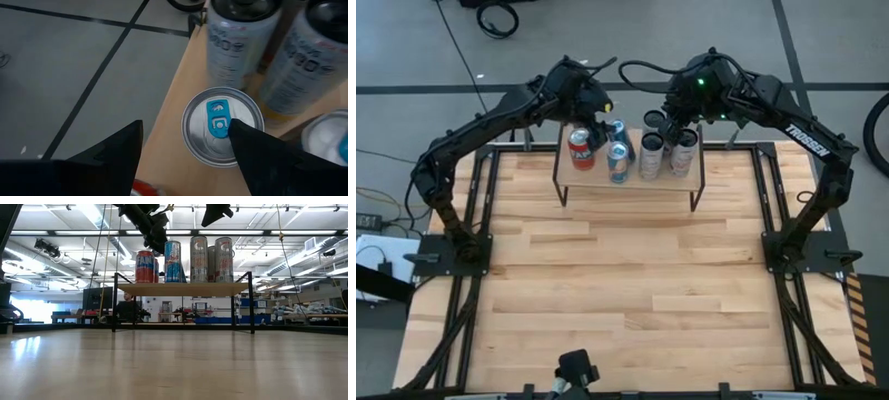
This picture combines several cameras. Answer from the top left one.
> Tell the distance of the fingers tips to the blue-tabbed can @ (223, 126).
Options: 2.0 cm | 4.3 cm
2.0 cm
